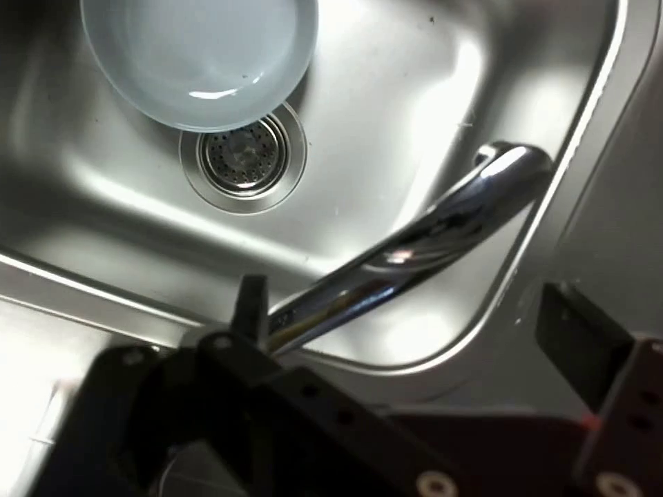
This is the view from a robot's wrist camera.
**Question:** Tell me if the surface at x=166, y=370 is beyond 0.2 metres from the camera. Answer yes or no.
**Answer:** no

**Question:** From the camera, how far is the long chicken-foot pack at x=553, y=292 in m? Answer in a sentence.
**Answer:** I don't see any long chicken-foot pack in this image.

**Question:** Checking: how far is the bowl at x=204, y=61 from my camera right now in m? Answer in a sentence.
**Answer:** I'd say 0.448 metres.

**Question:** is the surface at x=136, y=85 closer than 0.2 metres to the camera
Answer yes or no.
**Answer:** no

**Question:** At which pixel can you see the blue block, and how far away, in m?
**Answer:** I can't tell, because I don't see any blue block.

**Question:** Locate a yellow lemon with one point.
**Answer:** I don't see any yellow lemon in this image.

**Question:** Find the faucet. Give the pixel, then the depth in m.
**Answer:** x=405, y=266, 0.182 metres

